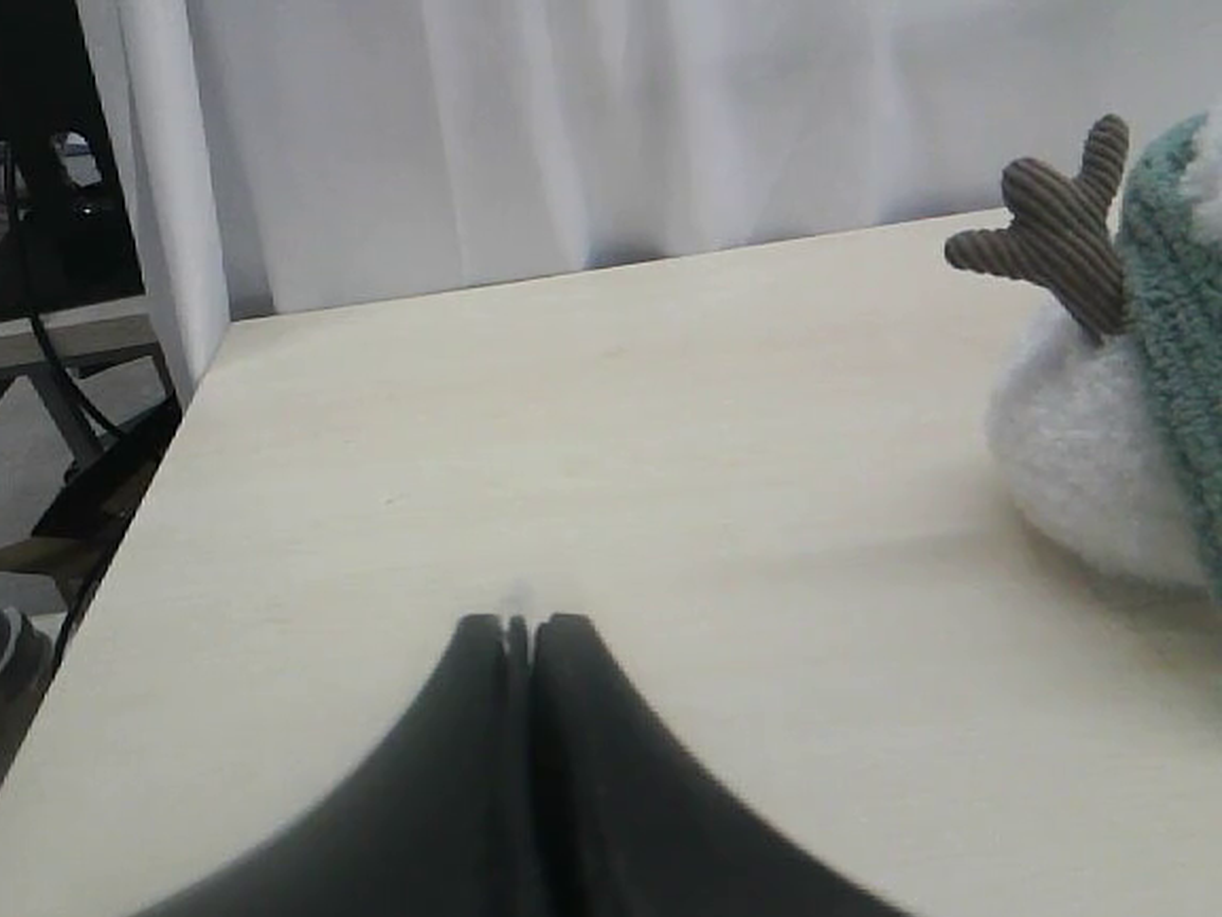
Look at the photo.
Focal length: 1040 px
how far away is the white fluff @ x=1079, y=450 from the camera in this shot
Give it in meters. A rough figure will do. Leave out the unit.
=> 0.34
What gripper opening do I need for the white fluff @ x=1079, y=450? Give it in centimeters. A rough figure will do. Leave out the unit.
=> 5
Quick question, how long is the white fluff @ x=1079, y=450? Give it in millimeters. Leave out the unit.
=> 92
